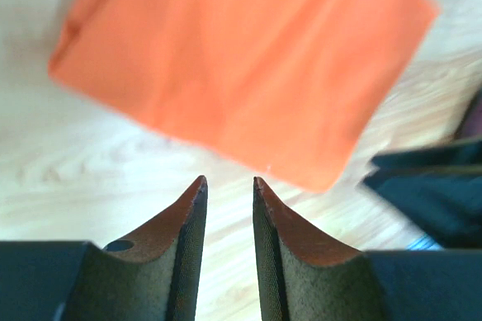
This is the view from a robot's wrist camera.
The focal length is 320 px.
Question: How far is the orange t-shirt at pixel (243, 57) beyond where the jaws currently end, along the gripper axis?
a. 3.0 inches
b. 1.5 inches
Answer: a. 3.0 inches

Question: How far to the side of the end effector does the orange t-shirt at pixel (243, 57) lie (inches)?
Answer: 0.3 inches to the right

